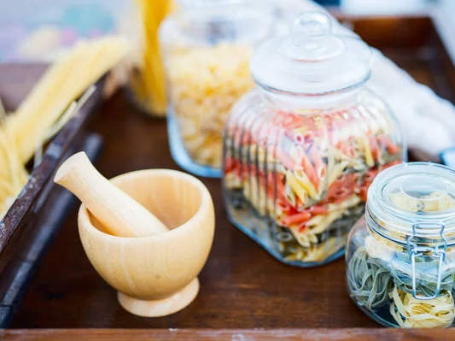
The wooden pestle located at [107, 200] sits 0.711 meters from the camera.
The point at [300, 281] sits 0.766 meters from the camera.
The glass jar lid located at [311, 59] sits 0.758 meters from the camera.
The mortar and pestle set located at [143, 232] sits 0.719 meters from the camera.
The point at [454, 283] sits 0.682 meters from the camera.
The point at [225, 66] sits 0.876 meters from the camera.
